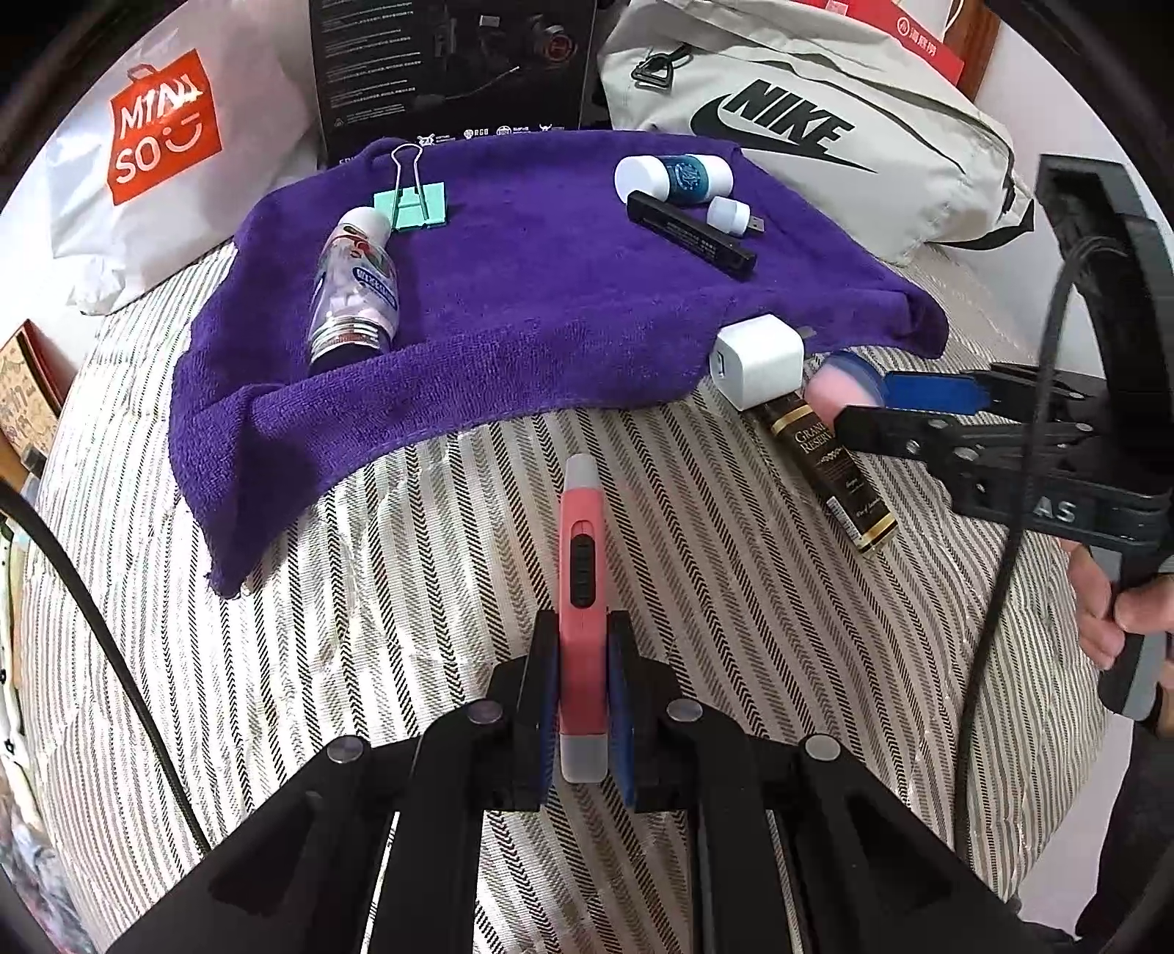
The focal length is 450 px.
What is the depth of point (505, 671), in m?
0.094
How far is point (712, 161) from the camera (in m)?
0.221
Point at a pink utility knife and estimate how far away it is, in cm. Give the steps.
Position in the image: (580, 514)
Edges: (558, 618), (606, 618)
Span in pixels = 606 − 558 = 48 px
True span ≈ 1.2 cm
Depth = focal length × true span ÷ span in pixels = 450 × 1.2 ÷ 48 = 11.2 cm
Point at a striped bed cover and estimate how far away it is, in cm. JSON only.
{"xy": [381, 610], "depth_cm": 12.5}
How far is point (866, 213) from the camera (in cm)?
24.3
